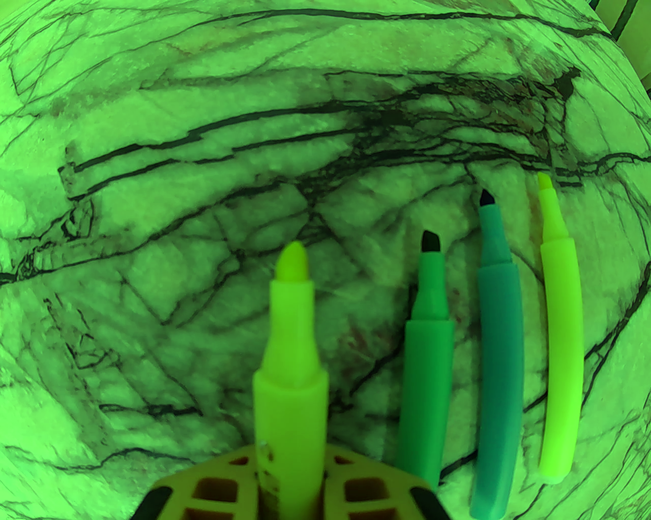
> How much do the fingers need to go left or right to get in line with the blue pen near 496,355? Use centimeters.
5.9 centimeters to the right.
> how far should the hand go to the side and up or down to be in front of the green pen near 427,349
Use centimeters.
3.5 centimeters to the right, 2.4 centimeters up.
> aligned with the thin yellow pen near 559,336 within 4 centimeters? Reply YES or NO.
NO.
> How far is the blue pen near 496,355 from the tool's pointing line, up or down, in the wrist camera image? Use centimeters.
2.0 centimeters up.
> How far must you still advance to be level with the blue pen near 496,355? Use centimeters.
0.7 centimeters.
